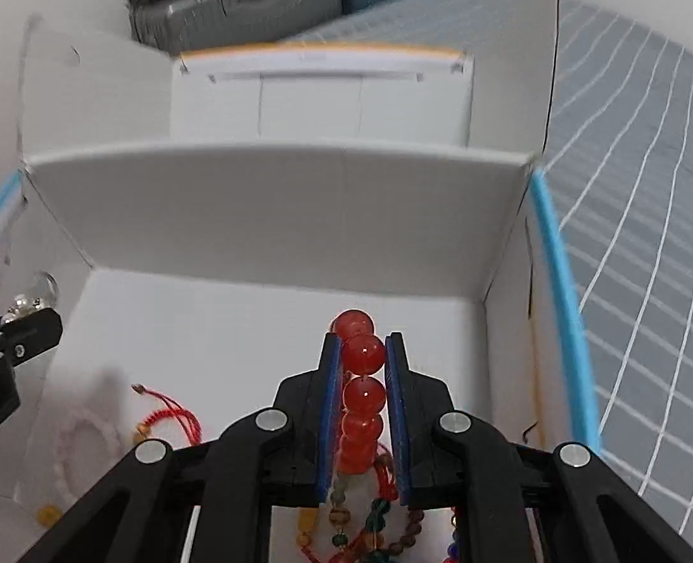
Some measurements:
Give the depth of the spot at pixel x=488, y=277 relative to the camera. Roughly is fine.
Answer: 0.24 meters
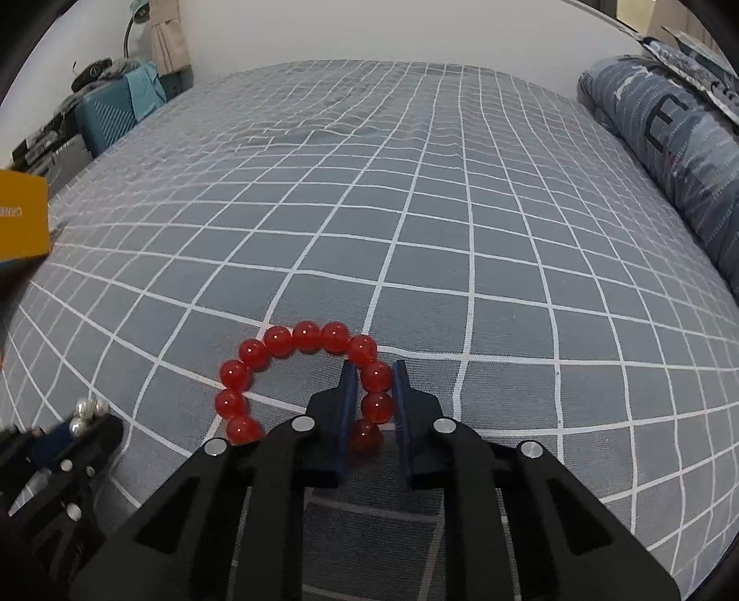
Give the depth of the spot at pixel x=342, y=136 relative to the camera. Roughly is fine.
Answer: 0.32 meters
